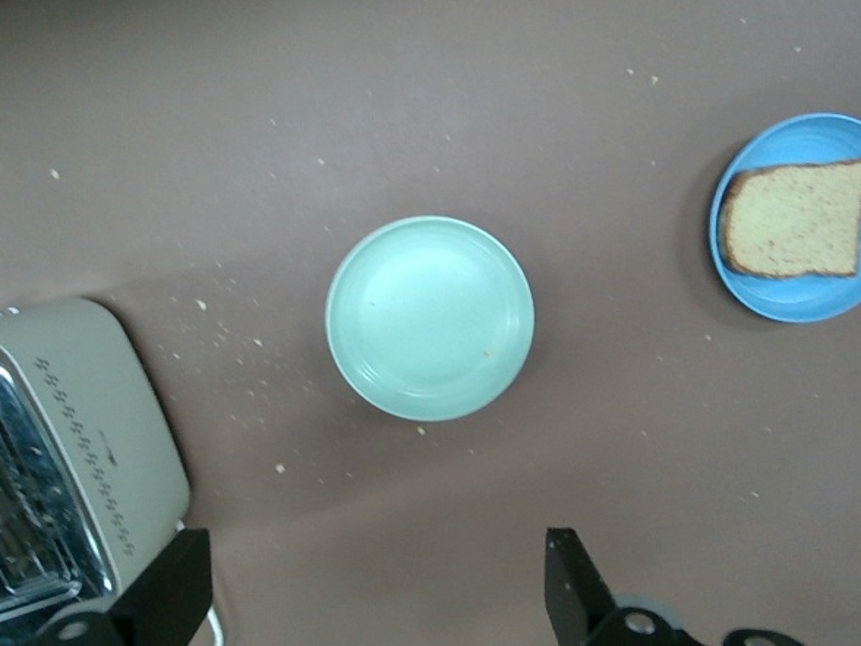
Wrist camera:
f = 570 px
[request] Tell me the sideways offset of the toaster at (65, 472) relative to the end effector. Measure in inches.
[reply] 9.4 in to the left
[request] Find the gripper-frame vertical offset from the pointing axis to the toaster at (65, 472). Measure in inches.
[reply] 2.4 in down
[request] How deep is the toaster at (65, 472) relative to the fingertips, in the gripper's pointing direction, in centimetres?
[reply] approx. 22.7 cm
